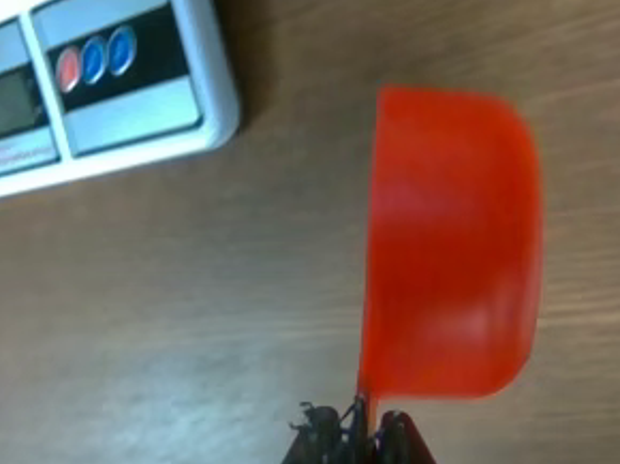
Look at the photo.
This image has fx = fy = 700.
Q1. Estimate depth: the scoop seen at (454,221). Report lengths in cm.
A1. 10.7cm

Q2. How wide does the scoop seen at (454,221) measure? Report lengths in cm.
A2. 2.7cm

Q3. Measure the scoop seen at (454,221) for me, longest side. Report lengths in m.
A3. 0.051m

